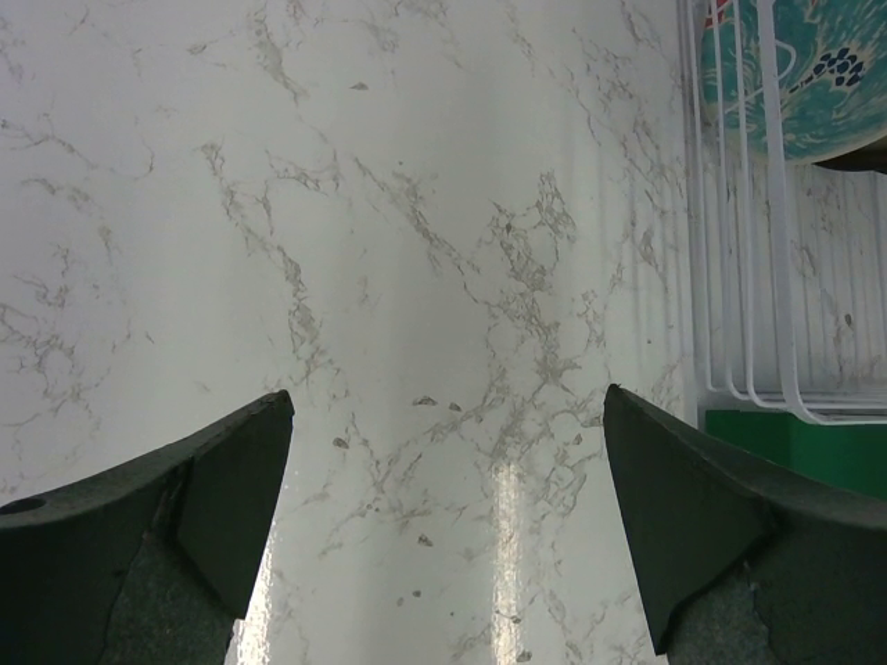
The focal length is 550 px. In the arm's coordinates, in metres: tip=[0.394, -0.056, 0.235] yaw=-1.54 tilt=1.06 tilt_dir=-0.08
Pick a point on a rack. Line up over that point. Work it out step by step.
Rack: pixel (790, 238)
Where the gripper would land: (388, 417)
Error right in the picture ≈ 0.327 m
Error up in the picture ≈ 0.143 m
Picture right, in the arm's axes = (cos(yaw), sin(yaw)) = (cos(-1.54), sin(-1.54)) = (0.031, -1.000)
Picture up, in the arm's axes = (-sin(yaw), cos(yaw)) = (1.000, 0.031)
Move = error right · picture right + error up · picture up = 0.327 · (0.031, -1.000) + 0.143 · (1.000, 0.031) = (0.153, -0.323) m
Goal = tip + move = (0.394, -0.056) + (0.153, -0.323) = (0.547, -0.379) m
Length of the move = √(0.153² + (-0.323)²) = 0.357 m
Lined up before moving (within 0.02 m)? 0.357 ≥ 0.02, so no
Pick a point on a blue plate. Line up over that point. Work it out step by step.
Blue plate: pixel (829, 40)
Where the gripper would land: (388, 417)
Error right in the picture ≈ 0.259 m
Error up in the picture ≈ 0.225 m
Picture right, in the arm's axes = (cos(yaw), sin(yaw)) = (cos(-1.54), sin(-1.54)) = (0.031, -1.000)
Picture up, in the arm's axes = (-sin(yaw), cos(yaw)) = (1.000, 0.031)
Move = error right · picture right + error up · picture up = 0.259 · (0.031, -1.000) + 0.225 · (1.000, 0.031) = (0.233, -0.252) m
Goal = tip + move = (0.394, -0.056) + (0.233, -0.252) = (0.627, -0.308) m
Length of the move = √(0.233² + (-0.252)²) = 0.343 m
Lined up before moving (within 0.02 m)? 0.343 ≥ 0.02, so no
